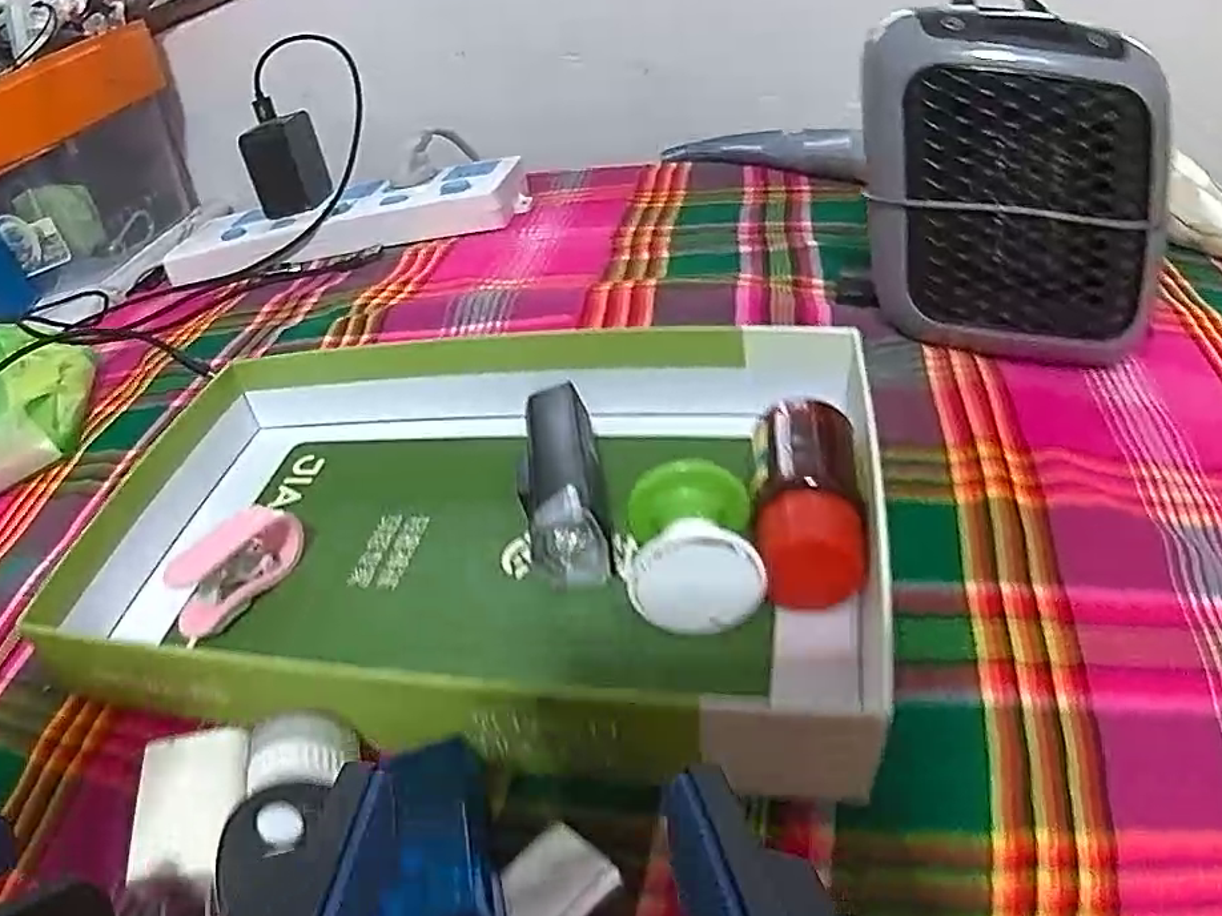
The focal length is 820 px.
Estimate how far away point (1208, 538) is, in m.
0.188
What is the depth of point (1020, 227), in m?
0.224
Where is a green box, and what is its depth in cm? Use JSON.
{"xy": [103, 609], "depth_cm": 25.2}
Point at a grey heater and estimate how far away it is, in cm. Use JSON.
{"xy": [1012, 135], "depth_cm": 20.6}
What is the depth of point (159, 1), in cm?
57.4
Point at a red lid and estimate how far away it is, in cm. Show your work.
Pixel: (812, 543)
Edge pixels: (799, 488), (823, 607)
Size in pixels = √((823 − 799)² + (607 − 488)²) = 121 px
Real size ≈ 3.0 cm
Depth = focal length × real size ÷ size in pixels = 820 × 3.0 ÷ 121 = 20.3 cm
